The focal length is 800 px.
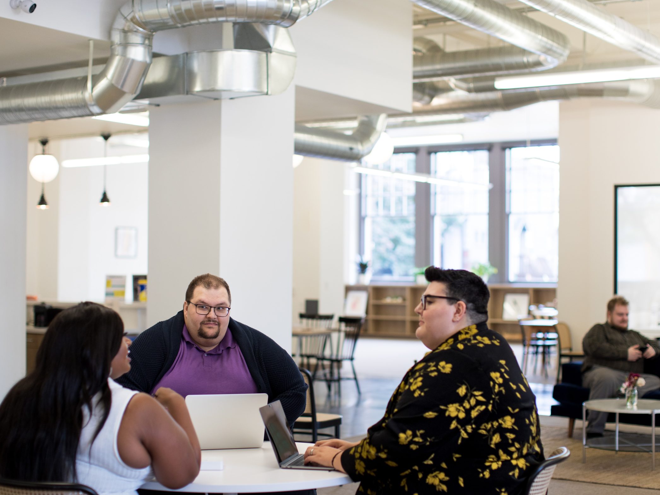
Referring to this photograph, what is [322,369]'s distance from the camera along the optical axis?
11.3 meters

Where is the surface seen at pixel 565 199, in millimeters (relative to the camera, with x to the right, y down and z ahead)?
(3016, -611, 10267)

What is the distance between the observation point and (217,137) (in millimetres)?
5690

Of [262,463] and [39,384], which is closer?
[39,384]

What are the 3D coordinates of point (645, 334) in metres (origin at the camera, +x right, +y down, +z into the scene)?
(3.50, 0.97, 8.87)

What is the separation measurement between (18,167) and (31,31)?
2.25 m

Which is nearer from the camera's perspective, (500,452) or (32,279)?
(500,452)

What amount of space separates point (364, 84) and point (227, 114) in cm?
190

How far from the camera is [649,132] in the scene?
974 centimetres

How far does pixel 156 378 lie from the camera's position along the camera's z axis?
3404 millimetres

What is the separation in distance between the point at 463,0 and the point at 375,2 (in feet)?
3.79

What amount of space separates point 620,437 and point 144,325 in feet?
17.4

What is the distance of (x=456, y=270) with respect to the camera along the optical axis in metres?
2.73

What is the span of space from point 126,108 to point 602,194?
6119 millimetres

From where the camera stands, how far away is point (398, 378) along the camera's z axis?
1121 centimetres

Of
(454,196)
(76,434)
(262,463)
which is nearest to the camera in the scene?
(76,434)

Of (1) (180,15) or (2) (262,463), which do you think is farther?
(1) (180,15)

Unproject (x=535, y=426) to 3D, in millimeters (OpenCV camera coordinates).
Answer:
(698, 606, 2716)

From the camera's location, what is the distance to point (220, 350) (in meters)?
3.50

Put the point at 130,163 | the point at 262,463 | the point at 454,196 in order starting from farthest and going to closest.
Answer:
the point at 454,196 → the point at 130,163 → the point at 262,463

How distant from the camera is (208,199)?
570cm

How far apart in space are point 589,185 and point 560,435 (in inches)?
154

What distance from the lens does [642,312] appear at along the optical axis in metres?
9.76
